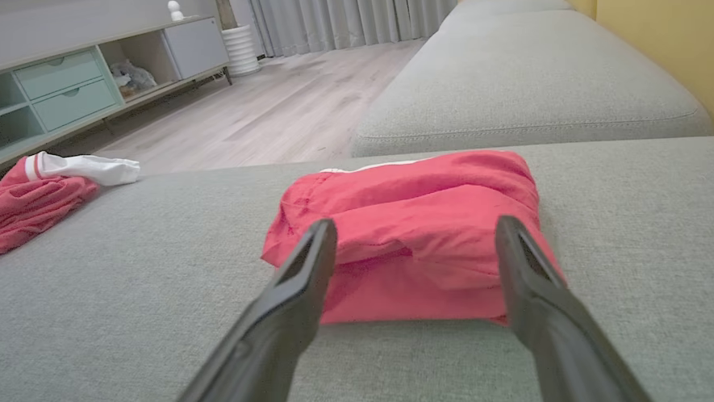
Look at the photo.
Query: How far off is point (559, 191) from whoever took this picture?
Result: 29.7 centimetres.
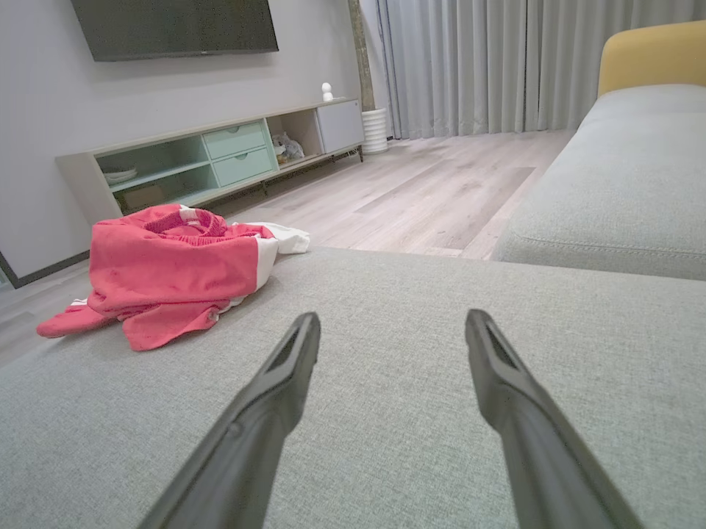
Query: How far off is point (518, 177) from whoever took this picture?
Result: 195.3 centimetres.
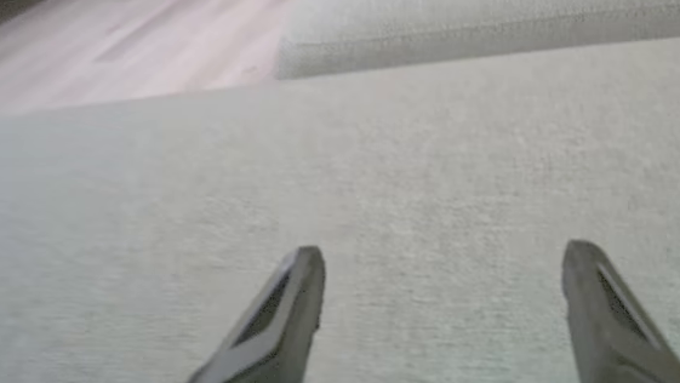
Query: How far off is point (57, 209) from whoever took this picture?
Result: 28.4 centimetres.
